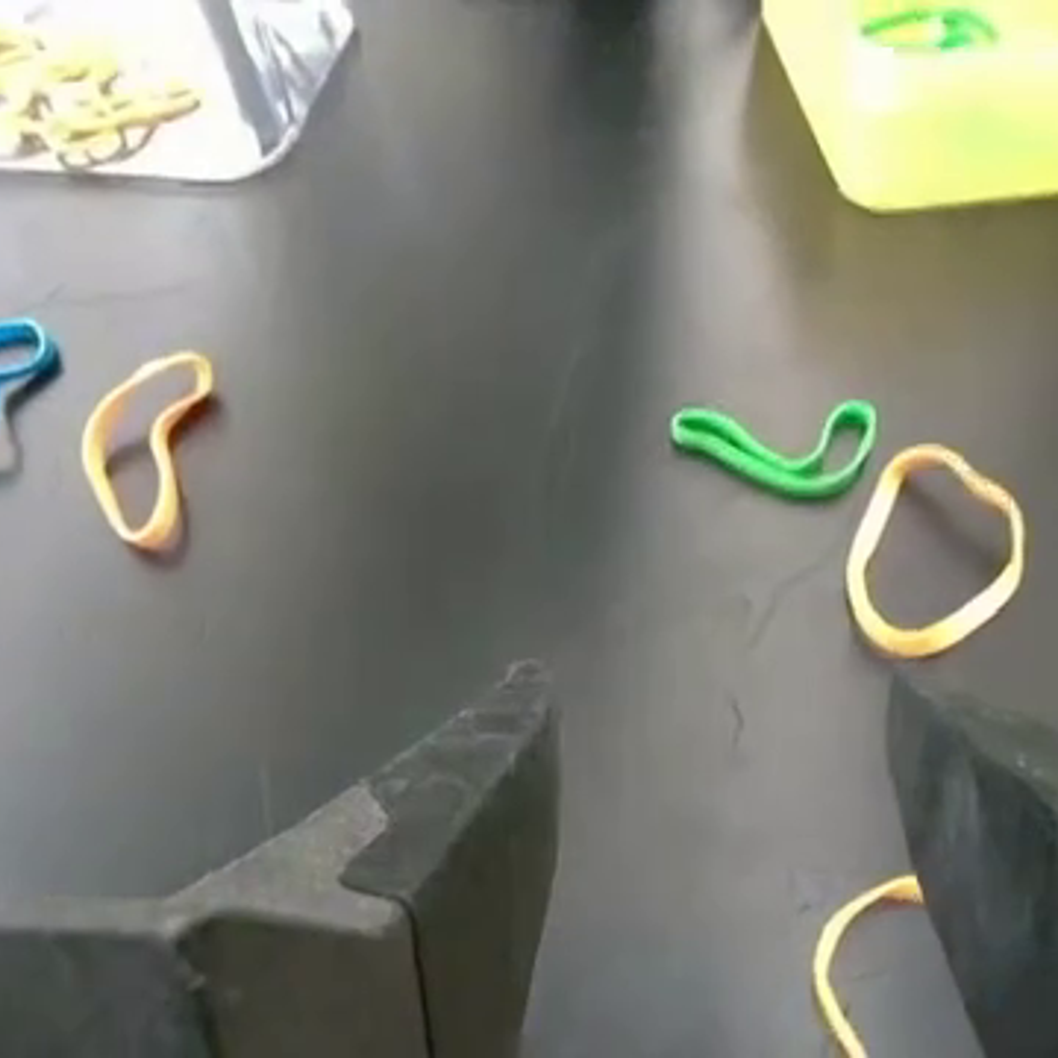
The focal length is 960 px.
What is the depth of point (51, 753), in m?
0.247
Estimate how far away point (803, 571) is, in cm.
27.6
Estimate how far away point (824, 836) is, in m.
0.232
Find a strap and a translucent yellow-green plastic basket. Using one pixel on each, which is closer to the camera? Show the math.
Strap: pixel (900, 642), depth ≈ 25.6 cm
Translucent yellow-green plastic basket: pixel (991, 119), depth ≈ 33.9 cm
Depths: 25.6 < 33.9
Closer: strap
